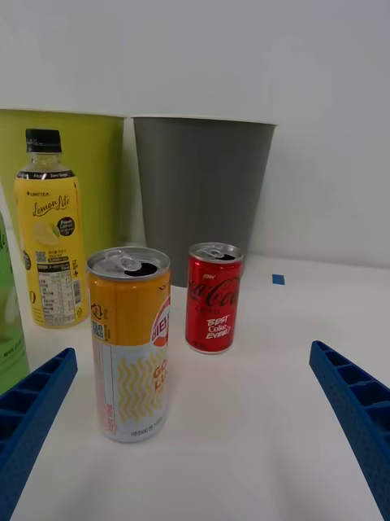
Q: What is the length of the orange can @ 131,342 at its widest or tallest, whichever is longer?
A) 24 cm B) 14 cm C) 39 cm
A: B
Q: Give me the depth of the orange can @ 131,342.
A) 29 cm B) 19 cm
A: B
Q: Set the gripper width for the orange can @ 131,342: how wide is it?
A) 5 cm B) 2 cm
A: A
